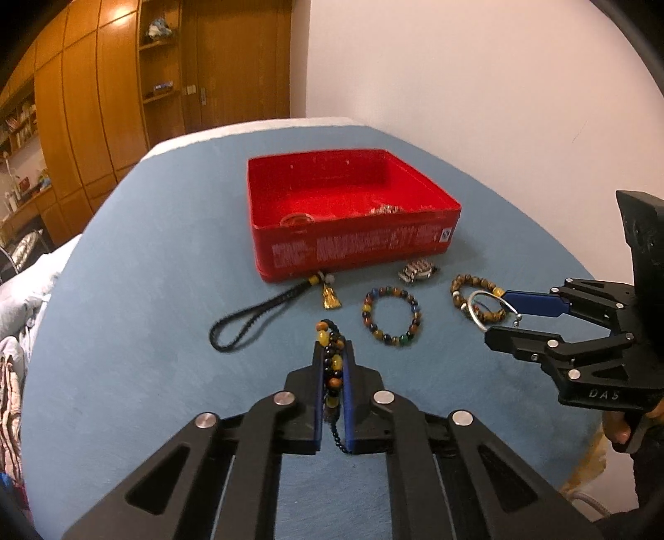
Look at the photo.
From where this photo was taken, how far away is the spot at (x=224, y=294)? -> 0.249 m.
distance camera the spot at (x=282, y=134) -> 0.758 m.
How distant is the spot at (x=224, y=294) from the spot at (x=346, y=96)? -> 1.407 m.
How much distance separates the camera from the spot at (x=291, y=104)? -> 2.108 m.
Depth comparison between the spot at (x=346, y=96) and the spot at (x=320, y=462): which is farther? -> The spot at (x=346, y=96).
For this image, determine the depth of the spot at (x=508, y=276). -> 0.288 m.
